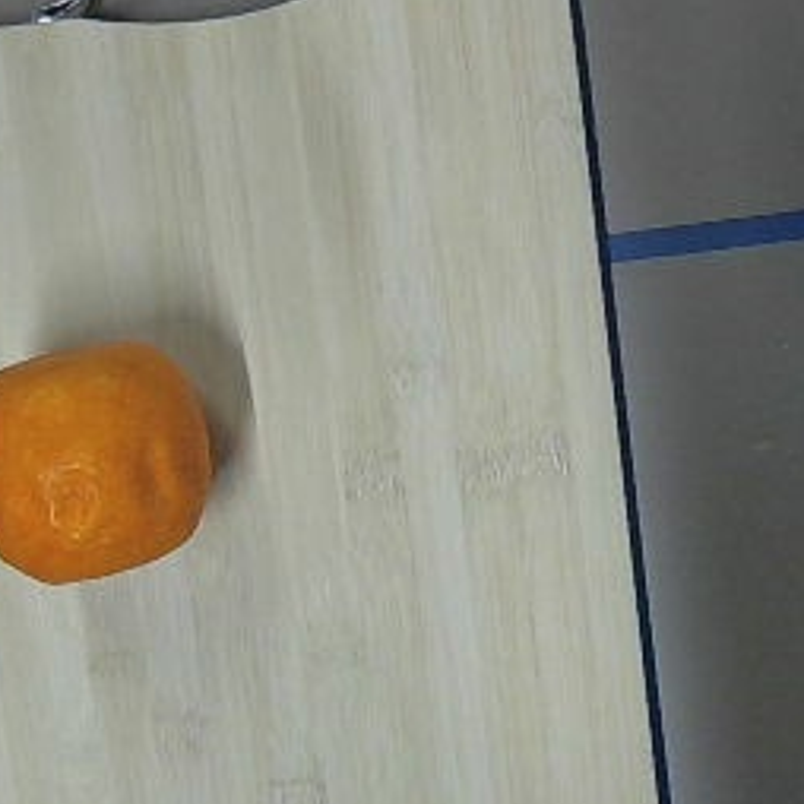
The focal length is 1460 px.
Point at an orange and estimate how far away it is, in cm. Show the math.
Location: (87, 460)
Opposite edges: (59, 352), (113, 570)
Apparent size = sqrt((113 - 59)^2 + (570 - 352)^2) = 225 px
True size: about 6.8 cm
Depth = focal length * true size / apparent size = 1460 * 6.8 / 225 = 44.1 cm
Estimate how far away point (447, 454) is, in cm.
49.1
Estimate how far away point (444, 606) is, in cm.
49.6
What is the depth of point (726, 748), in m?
0.515
